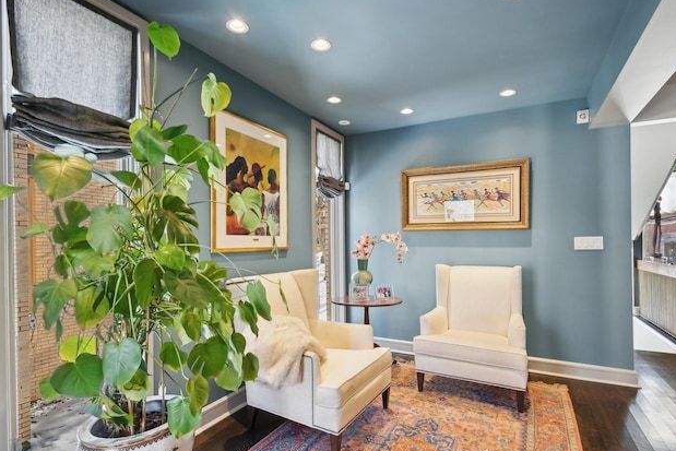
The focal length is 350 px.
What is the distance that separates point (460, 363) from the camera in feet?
8.73

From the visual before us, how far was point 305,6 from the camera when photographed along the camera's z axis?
1.93 metres

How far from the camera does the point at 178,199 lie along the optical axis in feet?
3.84

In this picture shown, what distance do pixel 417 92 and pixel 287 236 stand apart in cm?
172

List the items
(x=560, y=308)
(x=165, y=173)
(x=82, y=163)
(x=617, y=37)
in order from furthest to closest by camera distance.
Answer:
(x=560, y=308) > (x=617, y=37) > (x=165, y=173) > (x=82, y=163)

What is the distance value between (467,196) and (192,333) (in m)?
3.16

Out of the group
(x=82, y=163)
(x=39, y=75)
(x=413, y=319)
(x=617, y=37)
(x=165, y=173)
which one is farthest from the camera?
(x=413, y=319)

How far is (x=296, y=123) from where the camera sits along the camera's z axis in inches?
134

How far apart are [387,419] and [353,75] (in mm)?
2527

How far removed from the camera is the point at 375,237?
13.5ft

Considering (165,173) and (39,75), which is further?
(39,75)

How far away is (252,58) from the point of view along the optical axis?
248 centimetres

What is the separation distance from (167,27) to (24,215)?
1157mm

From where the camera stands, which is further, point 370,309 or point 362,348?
point 370,309

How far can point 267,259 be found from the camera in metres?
2.98

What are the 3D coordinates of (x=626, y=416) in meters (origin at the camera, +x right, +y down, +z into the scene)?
(1.98, 1.32, 2.41)

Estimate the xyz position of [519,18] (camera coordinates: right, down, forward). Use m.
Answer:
(1.04, -1.19, 2.03)

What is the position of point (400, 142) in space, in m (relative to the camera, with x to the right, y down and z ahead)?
(0.71, -0.94, 4.01)

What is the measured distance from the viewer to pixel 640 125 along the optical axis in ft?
9.91

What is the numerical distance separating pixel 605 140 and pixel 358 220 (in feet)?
8.12

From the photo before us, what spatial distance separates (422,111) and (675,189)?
14.8 ft

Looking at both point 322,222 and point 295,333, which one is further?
point 322,222

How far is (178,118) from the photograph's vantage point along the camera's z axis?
7.42 feet
